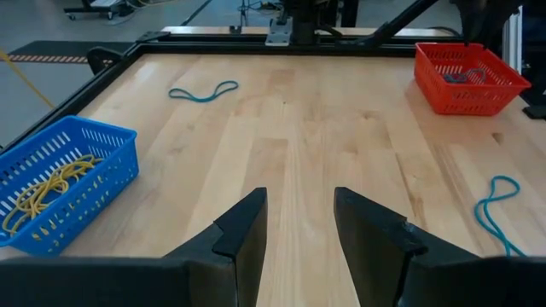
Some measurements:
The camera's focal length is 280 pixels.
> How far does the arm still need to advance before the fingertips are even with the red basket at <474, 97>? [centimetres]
29.3
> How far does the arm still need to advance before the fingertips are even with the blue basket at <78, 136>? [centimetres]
23.5
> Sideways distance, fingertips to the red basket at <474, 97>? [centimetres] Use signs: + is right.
+26.8
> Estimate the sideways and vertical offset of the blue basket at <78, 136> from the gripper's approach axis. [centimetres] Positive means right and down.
(-25.8, +3.9)
